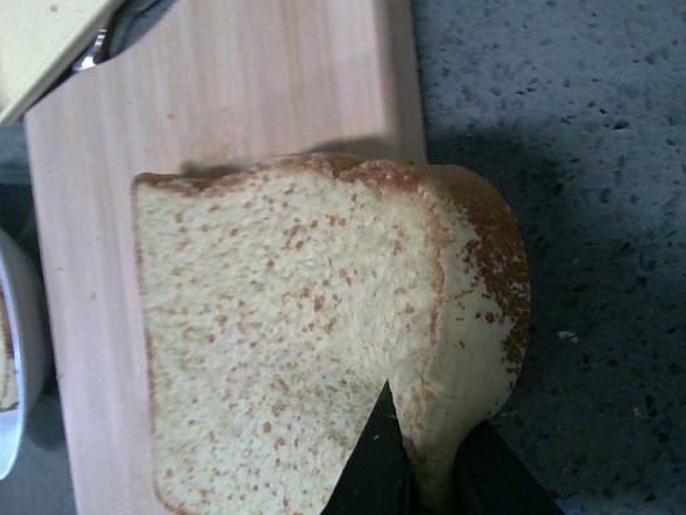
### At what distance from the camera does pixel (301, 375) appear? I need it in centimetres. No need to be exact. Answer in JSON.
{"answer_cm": 12}

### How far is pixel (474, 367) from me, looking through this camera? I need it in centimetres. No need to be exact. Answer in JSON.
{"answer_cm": 7}

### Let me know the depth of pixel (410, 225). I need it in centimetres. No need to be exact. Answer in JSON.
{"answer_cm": 8}

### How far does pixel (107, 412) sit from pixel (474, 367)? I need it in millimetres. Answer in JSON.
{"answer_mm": 221}

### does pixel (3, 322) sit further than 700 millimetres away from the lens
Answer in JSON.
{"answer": false}

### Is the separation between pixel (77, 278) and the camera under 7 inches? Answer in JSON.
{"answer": false}

